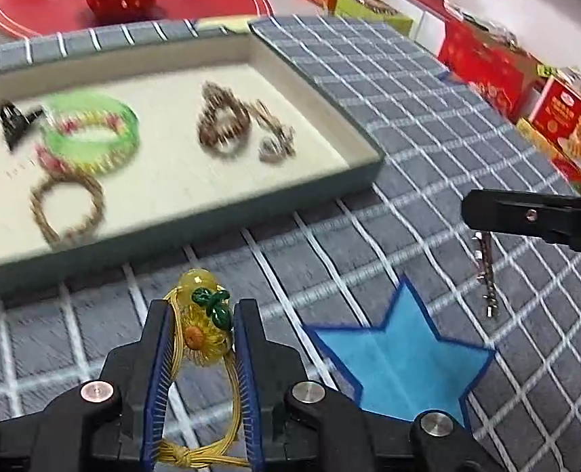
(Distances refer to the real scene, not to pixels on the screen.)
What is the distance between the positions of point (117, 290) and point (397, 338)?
16.6 cm

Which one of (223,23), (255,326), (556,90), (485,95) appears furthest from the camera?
(485,95)

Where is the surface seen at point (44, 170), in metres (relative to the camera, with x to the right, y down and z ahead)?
(-0.169, -0.044, 0.252)

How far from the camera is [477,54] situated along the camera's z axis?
147.3 cm

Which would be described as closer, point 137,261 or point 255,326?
point 255,326

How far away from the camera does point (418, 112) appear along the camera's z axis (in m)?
0.427

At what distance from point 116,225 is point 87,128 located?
0.335 feet

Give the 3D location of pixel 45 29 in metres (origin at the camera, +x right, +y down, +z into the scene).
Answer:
(-0.450, -0.393, 0.620)

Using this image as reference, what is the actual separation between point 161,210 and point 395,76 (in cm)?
35.1

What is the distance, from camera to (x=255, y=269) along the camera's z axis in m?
0.250

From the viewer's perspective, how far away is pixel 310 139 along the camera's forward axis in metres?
0.346

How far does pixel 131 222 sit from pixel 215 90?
0.518 ft

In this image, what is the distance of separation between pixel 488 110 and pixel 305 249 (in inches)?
14.18

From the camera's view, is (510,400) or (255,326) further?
(510,400)

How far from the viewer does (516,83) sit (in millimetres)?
1382

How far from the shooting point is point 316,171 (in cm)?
31.9

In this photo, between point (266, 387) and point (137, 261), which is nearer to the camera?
point (266, 387)

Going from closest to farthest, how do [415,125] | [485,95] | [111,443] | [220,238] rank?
[111,443] < [220,238] < [415,125] < [485,95]

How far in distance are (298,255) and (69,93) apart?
245 mm

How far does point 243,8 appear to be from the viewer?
820 millimetres

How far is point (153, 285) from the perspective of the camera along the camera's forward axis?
0.226 m

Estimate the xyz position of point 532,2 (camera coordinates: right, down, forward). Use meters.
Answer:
(1.219, -1.040, 1.521)

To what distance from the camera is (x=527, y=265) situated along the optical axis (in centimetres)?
31.5
